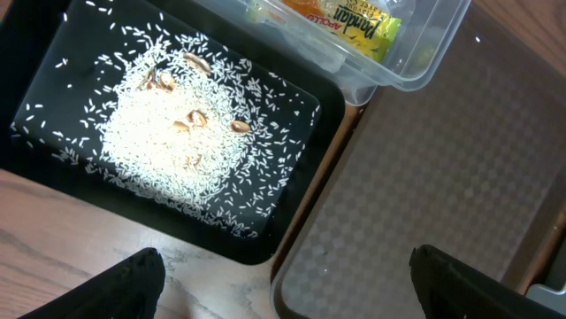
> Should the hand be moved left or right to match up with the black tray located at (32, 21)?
left
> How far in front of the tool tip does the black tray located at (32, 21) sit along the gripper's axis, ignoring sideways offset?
18.7 centimetres
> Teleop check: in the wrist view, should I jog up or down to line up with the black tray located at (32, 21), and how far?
up 7.1 centimetres
